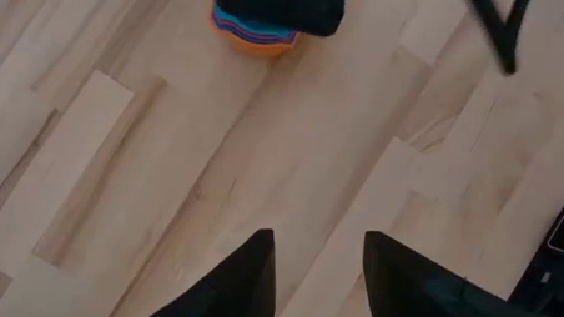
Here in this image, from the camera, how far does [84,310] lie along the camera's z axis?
0.38 metres

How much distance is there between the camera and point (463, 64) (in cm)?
41.2

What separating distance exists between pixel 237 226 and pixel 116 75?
0.597 feet

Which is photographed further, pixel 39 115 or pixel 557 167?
pixel 557 167

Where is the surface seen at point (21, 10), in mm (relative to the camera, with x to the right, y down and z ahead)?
(-239, -135, 379)

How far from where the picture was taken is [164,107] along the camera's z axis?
0.39 metres

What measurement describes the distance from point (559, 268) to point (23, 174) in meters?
0.52

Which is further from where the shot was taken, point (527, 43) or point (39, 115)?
point (527, 43)

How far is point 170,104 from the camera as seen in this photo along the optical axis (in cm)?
38.8

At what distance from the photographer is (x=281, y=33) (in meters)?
0.33

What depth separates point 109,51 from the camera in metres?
0.39

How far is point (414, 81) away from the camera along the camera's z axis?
40.7cm

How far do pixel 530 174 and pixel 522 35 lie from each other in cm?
14.4

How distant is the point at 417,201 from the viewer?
0.40 m

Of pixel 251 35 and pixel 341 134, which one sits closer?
pixel 251 35

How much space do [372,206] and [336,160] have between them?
0.193 feet

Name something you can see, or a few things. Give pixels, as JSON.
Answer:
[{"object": "cable", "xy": [503, 41]}]

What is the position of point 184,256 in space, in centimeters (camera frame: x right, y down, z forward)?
(-9.4, 9.4, 38.5)
